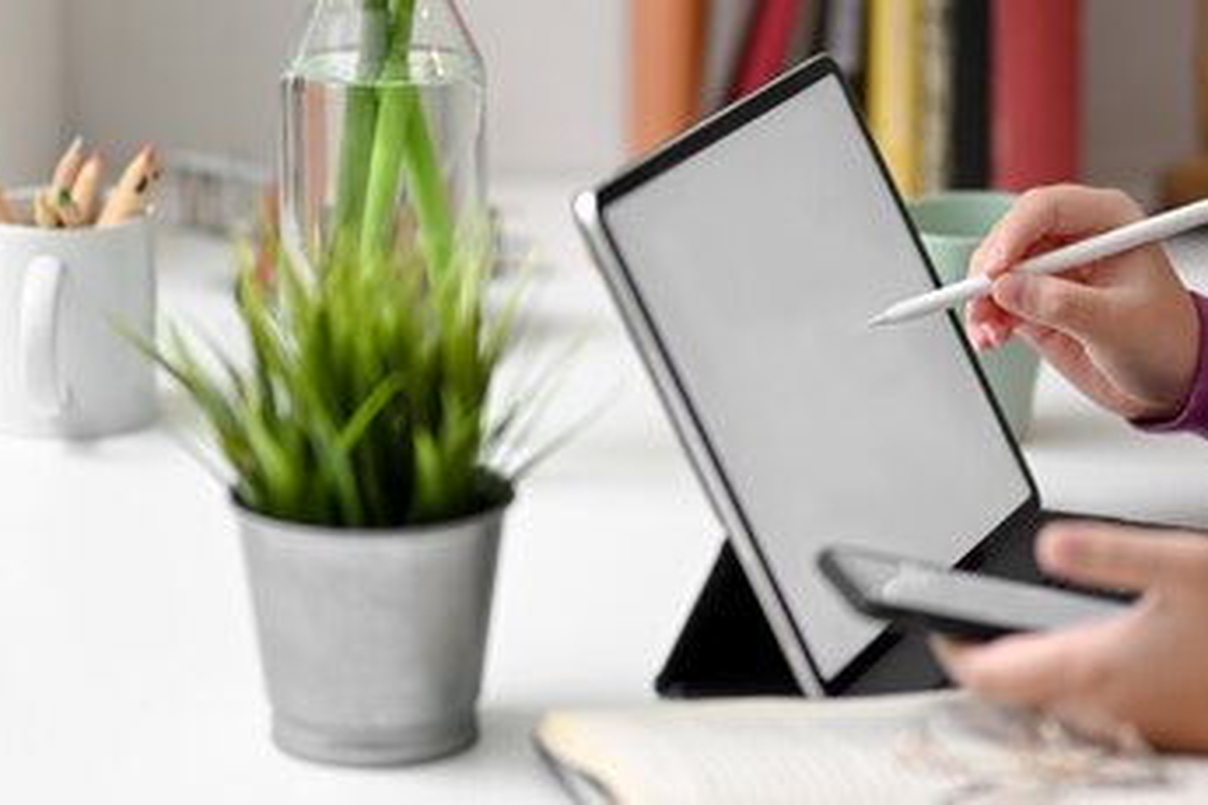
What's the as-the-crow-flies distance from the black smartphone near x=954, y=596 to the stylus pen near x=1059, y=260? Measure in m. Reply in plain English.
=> 0.29 m
